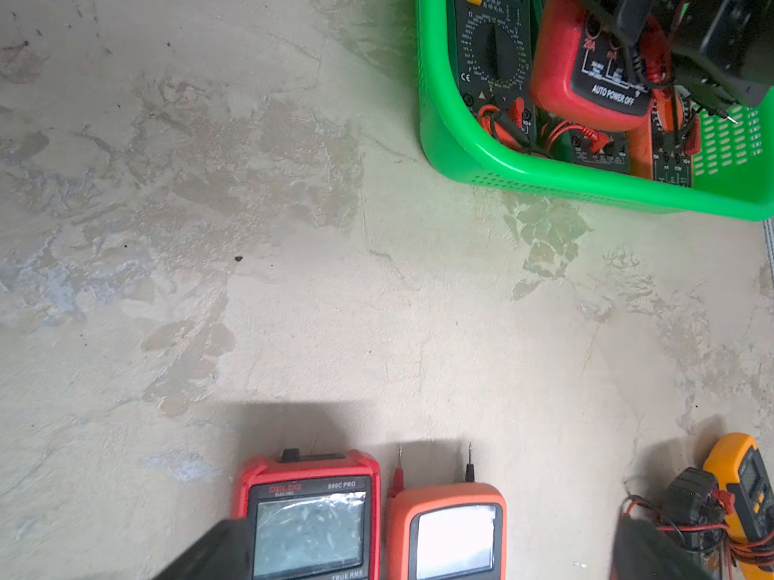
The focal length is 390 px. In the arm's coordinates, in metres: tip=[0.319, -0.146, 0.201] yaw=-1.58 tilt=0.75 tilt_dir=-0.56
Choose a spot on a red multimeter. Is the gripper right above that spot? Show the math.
Red multimeter: at (309, 500)
Going straight down, the gripper lands at: (314, 440)
Error right in the image: about -0.009 m
Error up in the image: about -0.024 m
Image right, in the arm's axes = (cos(yaw), sin(yaw)) = (cos(-1.58), sin(-1.58)) = (-0.009, -1.000)
Image up, in the arm's axes = (-sin(yaw), cos(yaw)) = (1.000, -0.009)
Move = error right * image right + error up * image up = -0.009 * (-0.009, -1.000) + (-0.024) * (1.000, -0.009) = (-0.024, 0.009) m
Goal = tip + move = (0.319, -0.146) + (-0.024, 0.009) = (0.295, -0.137) m
Length of the move = sqrt((-0.024)^2 + 0.009^2) = 0.026 m
Lined up (within 0.02 m)? 0.026 >= 0.02, so no
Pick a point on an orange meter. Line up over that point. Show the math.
Orange meter: at (447, 522)
Going straight down, the gripper lands at: (314, 440)
Error right in the image: about 0.076 m
Error up in the image: about -0.047 m
Image right, in the arm's axes = (cos(yaw), sin(yaw)) = (cos(-1.58), sin(-1.58)) = (-0.009, -1.000)
Image up, in the arm's axes = (-sin(yaw), cos(yaw)) = (1.000, -0.009)
Move = error right * image right + error up * image up = 0.076 * (-0.009, -1.000) + (-0.047) * (1.000, -0.009) = (-0.048, -0.076) m
Goal = tip + move = (0.319, -0.146) + (-0.048, -0.076) = (0.271, -0.222) m
Length of the move = sqrt((-0.048)^2 + (-0.076)^2) = 0.090 m
Lined up to begin with (within 0.02 m)? 0.090 >= 0.02, so no
